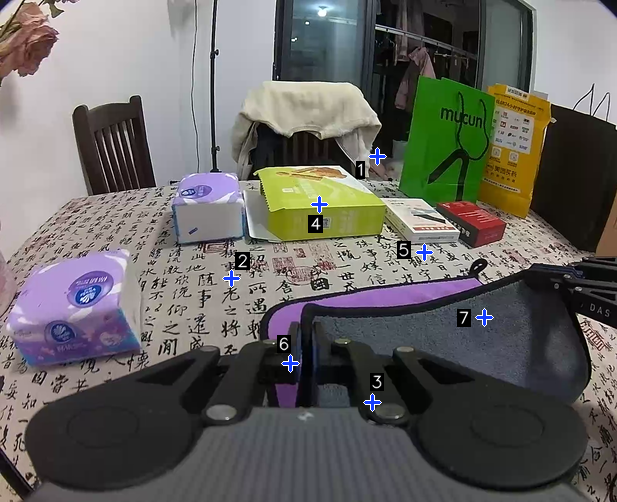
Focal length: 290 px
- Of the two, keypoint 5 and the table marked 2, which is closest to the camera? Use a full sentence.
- Measured from the camera, the closer of keypoint 5 and the table marked 2 is the table marked 2.
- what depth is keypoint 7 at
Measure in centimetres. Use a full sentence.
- Measured from the camera, keypoint 7 is 20.0 cm away.
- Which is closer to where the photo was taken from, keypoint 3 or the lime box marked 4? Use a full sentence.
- When keypoint 3 and the lime box marked 4 are compared by distance to the camera, the closer is keypoint 3.
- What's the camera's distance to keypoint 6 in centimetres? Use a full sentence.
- Keypoint 6 lies at roughly 9.2 cm from the camera.
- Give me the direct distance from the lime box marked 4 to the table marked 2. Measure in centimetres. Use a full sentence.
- The vector from the lime box marked 4 to the table marked 2 has a length of 15.6 cm.
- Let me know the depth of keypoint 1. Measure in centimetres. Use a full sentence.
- In camera coordinates, keypoint 1 has a depth of 341.1 cm.
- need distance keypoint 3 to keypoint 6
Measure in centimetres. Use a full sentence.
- distance from keypoint 3 to keypoint 6 is roughly 3.7 cm
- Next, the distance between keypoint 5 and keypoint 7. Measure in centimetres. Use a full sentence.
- The distance separating keypoint 5 and keypoint 7 is roughly 20.6 cm.
